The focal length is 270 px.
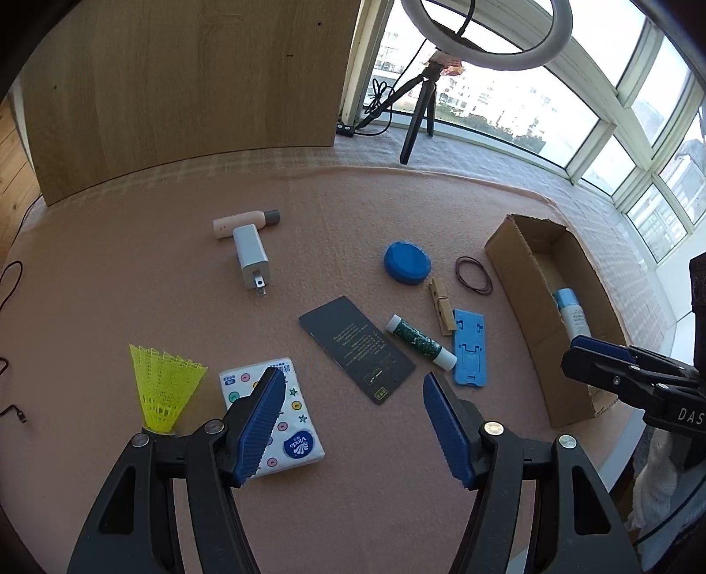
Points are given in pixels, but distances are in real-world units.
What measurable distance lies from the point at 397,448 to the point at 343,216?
9.69 inches

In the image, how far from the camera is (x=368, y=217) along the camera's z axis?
31.0cm

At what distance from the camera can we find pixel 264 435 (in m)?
0.085

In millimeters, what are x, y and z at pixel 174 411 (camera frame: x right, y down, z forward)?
(-127, 77, 149)

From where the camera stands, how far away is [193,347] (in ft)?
0.638

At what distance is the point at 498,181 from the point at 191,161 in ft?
1.856

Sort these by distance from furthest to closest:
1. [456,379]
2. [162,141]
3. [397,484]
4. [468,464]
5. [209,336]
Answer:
[162,141]
[456,379]
[209,336]
[397,484]
[468,464]

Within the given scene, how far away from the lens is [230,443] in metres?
0.067

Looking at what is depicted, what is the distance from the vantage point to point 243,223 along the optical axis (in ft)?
0.816

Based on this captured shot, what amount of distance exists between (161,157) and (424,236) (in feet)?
1.315

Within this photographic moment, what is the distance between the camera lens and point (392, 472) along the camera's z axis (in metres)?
0.179

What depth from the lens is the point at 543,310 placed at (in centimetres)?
24.0

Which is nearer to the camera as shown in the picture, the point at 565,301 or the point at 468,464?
the point at 468,464

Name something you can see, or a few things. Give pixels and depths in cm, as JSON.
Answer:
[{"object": "yellow shuttlecock", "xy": [164, 384], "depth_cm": 14.1}]

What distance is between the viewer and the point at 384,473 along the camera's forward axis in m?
0.178

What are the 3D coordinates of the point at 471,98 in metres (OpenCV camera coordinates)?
(0.280, -0.486, 0.474)

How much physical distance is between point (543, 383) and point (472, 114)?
627mm

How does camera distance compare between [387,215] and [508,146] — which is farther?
[508,146]
